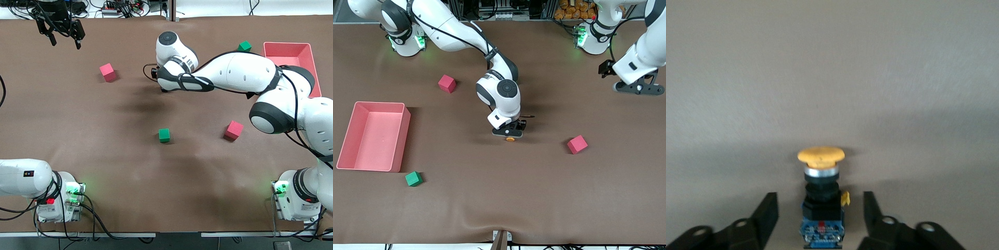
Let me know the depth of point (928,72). 18.0 centimetres
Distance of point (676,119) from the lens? 18.1 centimetres
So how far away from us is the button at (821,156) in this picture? 15.7 centimetres
